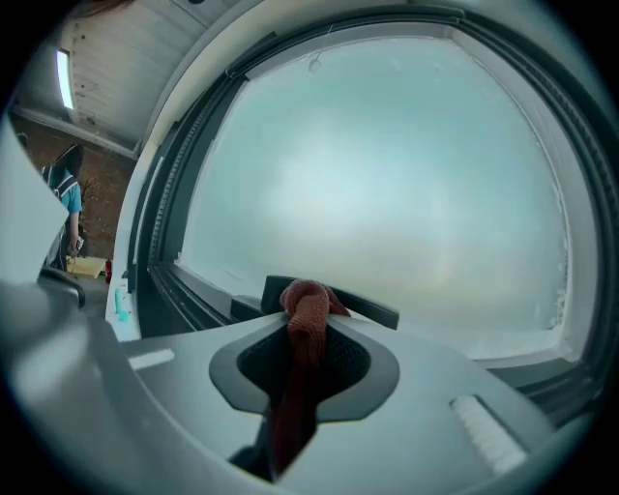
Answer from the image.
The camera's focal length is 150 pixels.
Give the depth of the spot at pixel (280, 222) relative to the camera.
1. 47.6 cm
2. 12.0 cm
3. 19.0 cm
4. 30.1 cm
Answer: 3.
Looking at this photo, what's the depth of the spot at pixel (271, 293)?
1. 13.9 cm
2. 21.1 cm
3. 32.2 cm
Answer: 1.
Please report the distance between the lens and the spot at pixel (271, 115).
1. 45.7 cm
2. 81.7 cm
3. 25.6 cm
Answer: 3.
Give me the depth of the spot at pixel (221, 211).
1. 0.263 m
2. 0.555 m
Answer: 1.
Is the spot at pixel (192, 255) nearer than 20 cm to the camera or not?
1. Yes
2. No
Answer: 2.
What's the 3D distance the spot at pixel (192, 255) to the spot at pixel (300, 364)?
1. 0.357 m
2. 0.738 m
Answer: 1.
